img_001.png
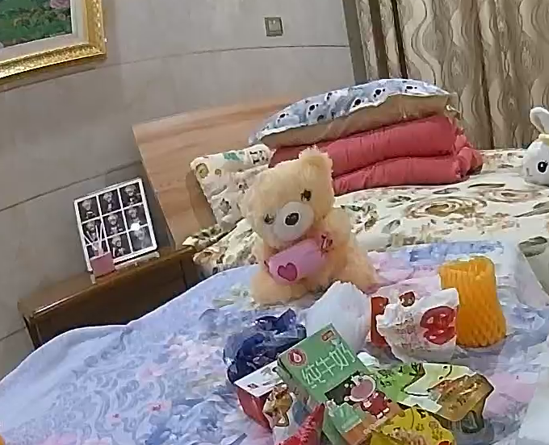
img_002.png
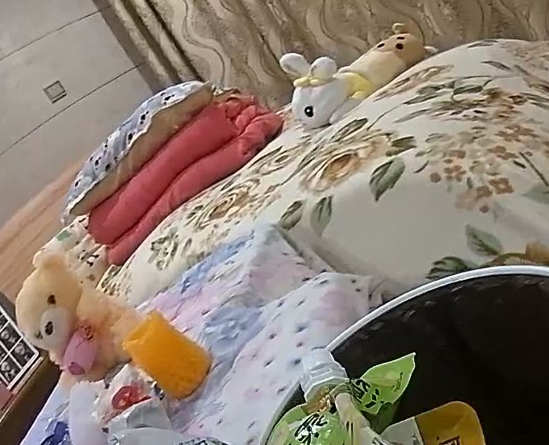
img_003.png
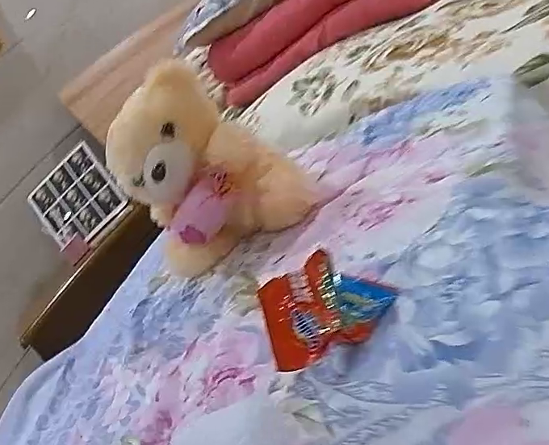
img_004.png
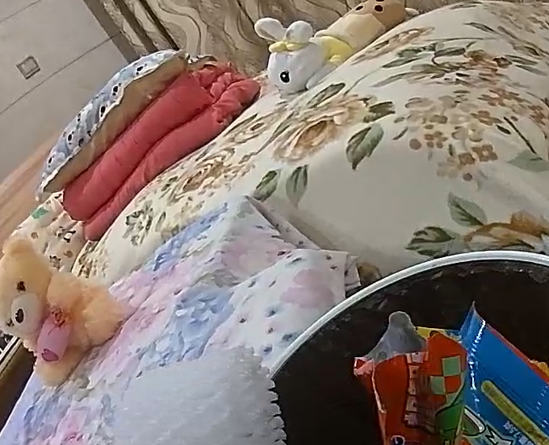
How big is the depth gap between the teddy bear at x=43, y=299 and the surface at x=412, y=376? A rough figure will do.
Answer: 0.52 meters
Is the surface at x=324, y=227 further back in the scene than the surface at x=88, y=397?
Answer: yes
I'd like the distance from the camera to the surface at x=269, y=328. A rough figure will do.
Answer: 0.37 meters
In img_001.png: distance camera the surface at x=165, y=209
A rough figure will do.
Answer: 1.65 meters
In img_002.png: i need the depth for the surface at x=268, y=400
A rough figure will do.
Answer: 0.35 meters
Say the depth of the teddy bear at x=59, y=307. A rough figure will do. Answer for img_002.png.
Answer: 0.66 meters
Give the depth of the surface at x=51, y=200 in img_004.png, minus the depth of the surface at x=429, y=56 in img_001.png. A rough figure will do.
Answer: -0.36 meters
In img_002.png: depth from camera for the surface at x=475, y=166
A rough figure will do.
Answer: 0.59 meters
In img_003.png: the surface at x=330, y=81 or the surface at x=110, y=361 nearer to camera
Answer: the surface at x=110, y=361
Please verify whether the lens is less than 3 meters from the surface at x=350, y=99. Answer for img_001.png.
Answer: yes
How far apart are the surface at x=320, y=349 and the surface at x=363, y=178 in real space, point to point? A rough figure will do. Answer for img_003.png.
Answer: 0.23 meters
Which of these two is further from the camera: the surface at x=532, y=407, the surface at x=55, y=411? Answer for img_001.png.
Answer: the surface at x=55, y=411
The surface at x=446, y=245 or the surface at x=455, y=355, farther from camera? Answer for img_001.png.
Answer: the surface at x=446, y=245
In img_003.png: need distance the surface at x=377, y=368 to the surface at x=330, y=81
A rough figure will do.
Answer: 0.72 meters
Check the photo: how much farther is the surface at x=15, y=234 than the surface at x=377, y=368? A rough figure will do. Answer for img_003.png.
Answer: 1.21 meters
